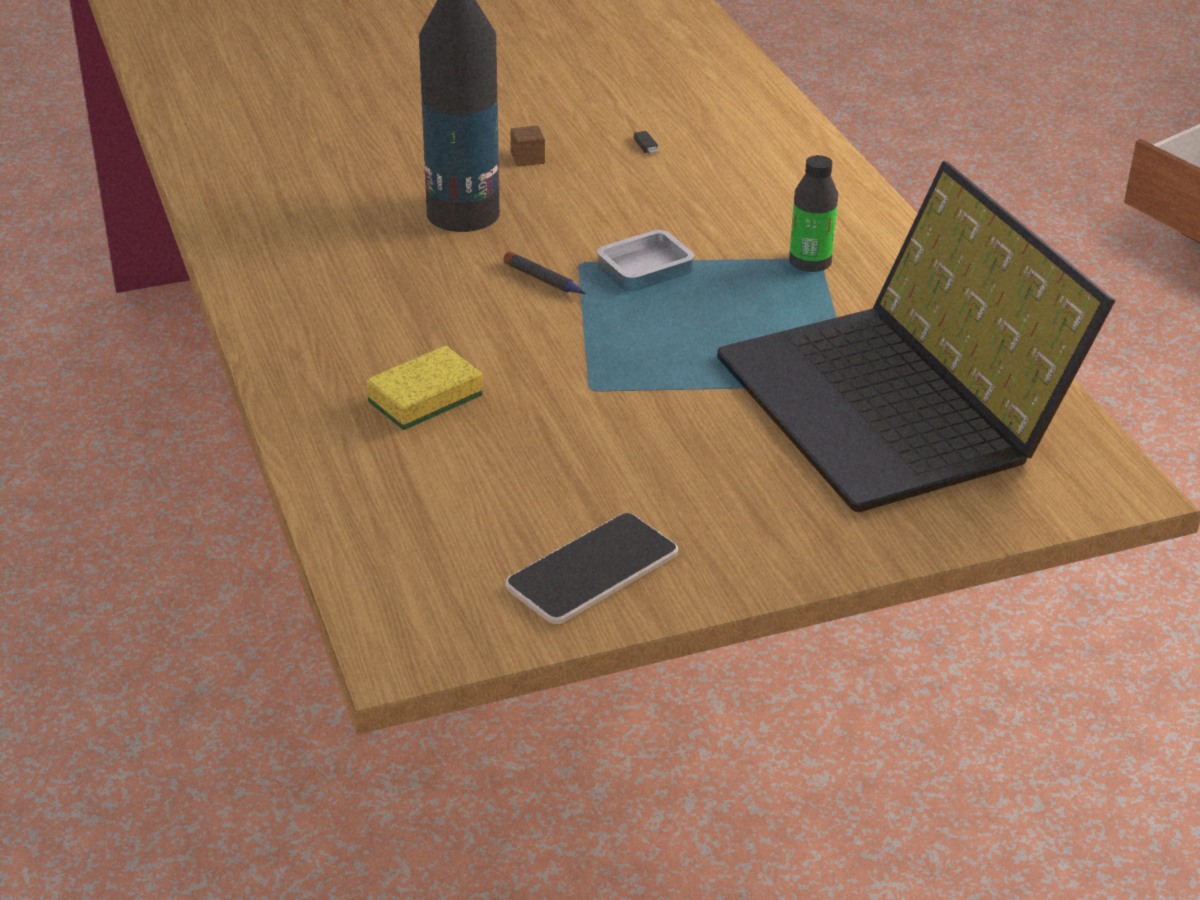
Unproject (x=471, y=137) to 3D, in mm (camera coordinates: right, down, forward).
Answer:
(-148, -360, 2293)

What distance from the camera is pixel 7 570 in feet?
9.432

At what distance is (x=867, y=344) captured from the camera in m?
2.163

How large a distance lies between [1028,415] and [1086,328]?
11.1cm

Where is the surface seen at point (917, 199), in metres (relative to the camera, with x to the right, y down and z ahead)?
(0.600, -0.473, 3.763)

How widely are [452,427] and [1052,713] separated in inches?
41.21

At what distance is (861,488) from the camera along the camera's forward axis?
1.962 metres

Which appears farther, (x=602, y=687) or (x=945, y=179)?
(x=602, y=687)

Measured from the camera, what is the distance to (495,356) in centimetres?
215.9

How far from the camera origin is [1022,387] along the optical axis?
6.622 feet

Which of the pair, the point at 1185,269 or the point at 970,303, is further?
the point at 1185,269

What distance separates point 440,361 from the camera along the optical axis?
2.098m

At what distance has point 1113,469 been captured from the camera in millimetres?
2013

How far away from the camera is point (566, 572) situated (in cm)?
186.2

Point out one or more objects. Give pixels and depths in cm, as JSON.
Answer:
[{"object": "cube", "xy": [527, 145], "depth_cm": 247.9}, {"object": "laptop", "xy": [933, 356], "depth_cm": 213.4}]

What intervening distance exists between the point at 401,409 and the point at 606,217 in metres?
0.483

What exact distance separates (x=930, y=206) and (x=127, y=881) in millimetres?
1248

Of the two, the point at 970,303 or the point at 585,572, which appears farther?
the point at 970,303
